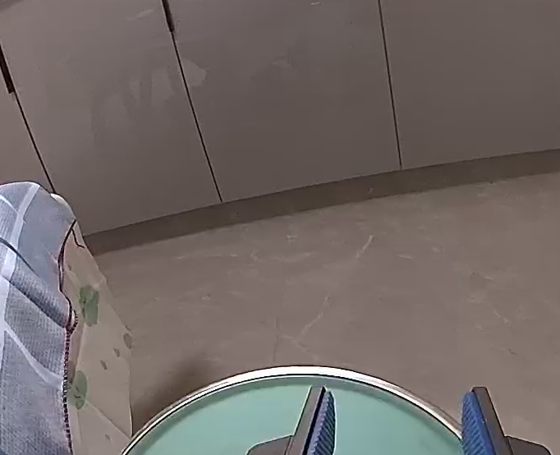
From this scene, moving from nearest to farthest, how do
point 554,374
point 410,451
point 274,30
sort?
point 410,451 < point 554,374 < point 274,30

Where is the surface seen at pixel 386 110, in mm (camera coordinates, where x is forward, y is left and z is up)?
(1057, -221, 254)

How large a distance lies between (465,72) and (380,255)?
0.432m

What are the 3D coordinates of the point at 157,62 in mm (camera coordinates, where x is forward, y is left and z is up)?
(1031, 274, 351)

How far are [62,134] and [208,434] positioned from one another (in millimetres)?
1029

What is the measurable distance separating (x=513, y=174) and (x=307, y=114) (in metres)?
0.510

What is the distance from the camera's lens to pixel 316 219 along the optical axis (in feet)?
3.918

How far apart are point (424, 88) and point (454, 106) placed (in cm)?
7.9

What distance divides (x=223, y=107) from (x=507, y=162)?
26.06 inches

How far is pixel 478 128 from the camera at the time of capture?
105.9 centimetres

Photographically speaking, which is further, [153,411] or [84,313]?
[153,411]

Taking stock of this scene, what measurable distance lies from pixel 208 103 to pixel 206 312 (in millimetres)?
441

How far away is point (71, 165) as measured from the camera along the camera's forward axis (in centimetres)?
117.0

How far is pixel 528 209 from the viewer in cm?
102.2

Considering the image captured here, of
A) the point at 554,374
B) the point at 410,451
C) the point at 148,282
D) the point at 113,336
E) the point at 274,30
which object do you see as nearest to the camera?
the point at 410,451

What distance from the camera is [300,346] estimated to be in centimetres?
87.0

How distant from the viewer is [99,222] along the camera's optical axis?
1254 millimetres

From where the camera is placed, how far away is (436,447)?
0.772ft

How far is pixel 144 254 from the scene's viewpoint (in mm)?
1281

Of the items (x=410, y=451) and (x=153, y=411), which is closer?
(x=410, y=451)

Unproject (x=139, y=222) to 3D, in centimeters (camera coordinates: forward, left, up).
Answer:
(125.1, 35.8, 1.6)

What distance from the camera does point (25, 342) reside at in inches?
11.79

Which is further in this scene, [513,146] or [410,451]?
[513,146]
